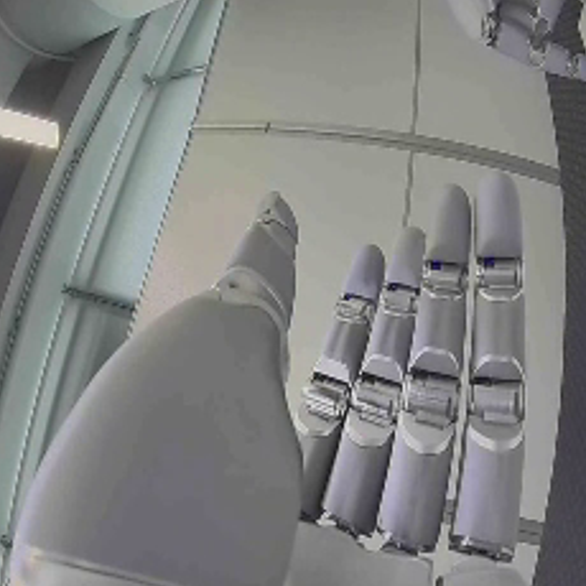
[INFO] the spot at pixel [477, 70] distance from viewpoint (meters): 1.024
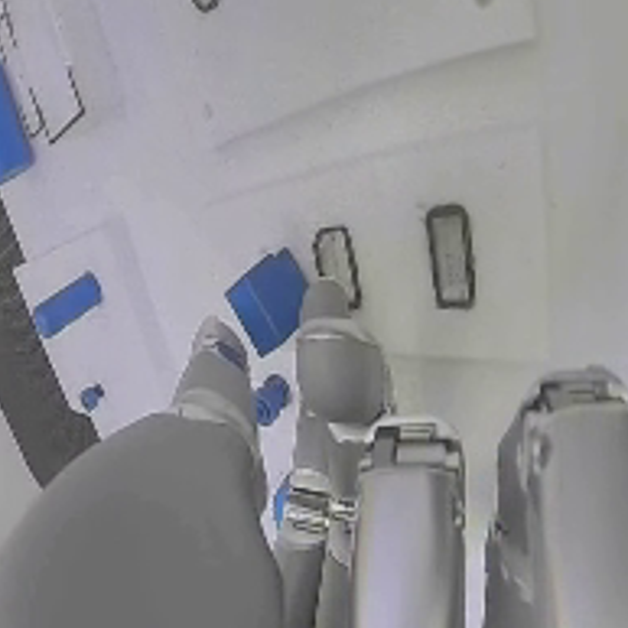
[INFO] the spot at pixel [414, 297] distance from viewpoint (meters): 0.131
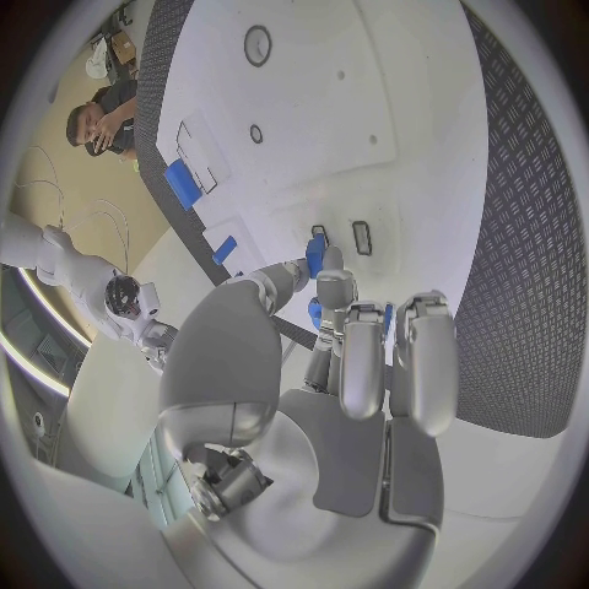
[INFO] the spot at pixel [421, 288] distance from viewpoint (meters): 0.109
